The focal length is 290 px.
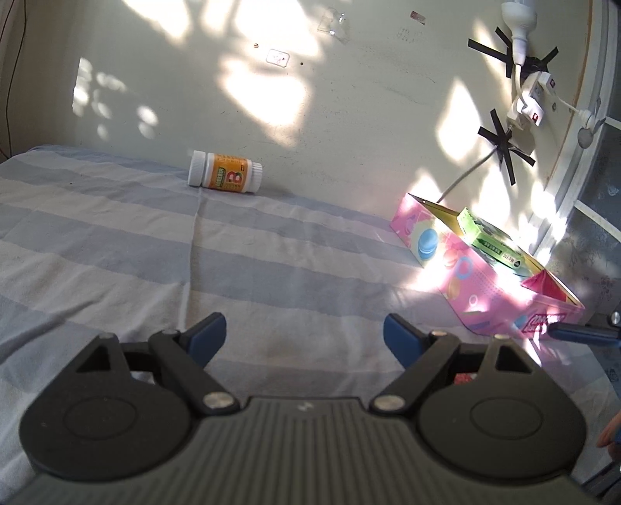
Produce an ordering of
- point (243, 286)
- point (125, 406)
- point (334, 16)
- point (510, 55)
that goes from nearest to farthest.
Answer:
1. point (125, 406)
2. point (243, 286)
3. point (334, 16)
4. point (510, 55)

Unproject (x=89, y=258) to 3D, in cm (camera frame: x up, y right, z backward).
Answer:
(-0.8, -18.1, -19.6)

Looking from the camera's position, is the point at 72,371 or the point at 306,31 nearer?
the point at 72,371

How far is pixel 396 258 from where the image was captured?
1.329ft

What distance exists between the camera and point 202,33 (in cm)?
34.3

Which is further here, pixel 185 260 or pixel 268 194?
pixel 268 194

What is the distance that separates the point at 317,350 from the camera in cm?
20.5

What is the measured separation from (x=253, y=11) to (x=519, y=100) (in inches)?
21.74

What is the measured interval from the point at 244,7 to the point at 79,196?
0.366 meters

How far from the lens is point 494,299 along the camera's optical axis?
26.8cm

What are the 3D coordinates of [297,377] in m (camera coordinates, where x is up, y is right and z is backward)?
(-0.084, -0.004, -0.179)

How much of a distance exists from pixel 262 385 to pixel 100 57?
54.3cm

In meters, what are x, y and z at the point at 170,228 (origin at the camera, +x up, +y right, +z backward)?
(0.022, -0.138, -0.279)

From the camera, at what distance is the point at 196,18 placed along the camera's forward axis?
0.326 m

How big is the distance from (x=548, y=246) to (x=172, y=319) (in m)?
0.911

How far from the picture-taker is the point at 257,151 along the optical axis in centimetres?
46.9

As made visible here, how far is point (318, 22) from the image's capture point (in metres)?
0.360

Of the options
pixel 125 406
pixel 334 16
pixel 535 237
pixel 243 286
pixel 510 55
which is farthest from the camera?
pixel 535 237

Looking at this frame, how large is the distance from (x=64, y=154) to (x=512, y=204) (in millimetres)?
993

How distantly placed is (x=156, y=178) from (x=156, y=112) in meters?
0.129

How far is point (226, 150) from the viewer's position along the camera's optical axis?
0.458 meters

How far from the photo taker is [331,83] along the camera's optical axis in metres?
0.422

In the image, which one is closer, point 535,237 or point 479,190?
point 479,190
